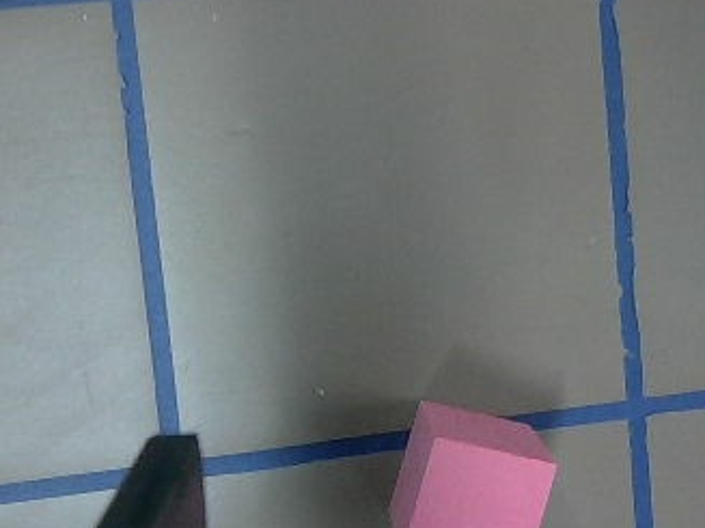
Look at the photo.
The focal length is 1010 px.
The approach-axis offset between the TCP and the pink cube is 270 mm.
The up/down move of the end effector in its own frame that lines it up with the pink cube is 153 mm down.
